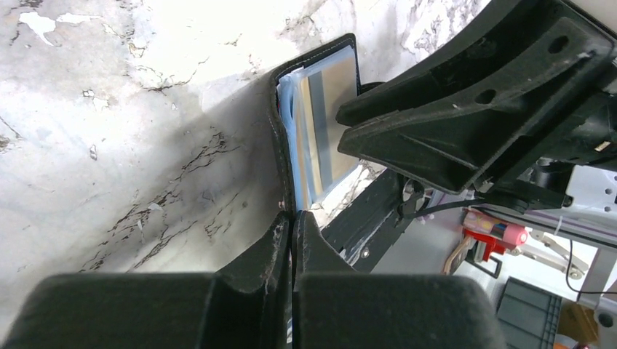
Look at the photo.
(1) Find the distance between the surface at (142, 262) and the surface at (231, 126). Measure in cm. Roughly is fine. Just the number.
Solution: 8
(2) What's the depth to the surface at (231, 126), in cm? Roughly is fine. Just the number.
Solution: 16
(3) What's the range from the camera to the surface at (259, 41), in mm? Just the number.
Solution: 162
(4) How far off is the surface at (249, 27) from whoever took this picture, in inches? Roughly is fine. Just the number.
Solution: 6
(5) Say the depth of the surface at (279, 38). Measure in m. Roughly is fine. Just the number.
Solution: 0.17
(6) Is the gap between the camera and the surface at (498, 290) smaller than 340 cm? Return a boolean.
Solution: True
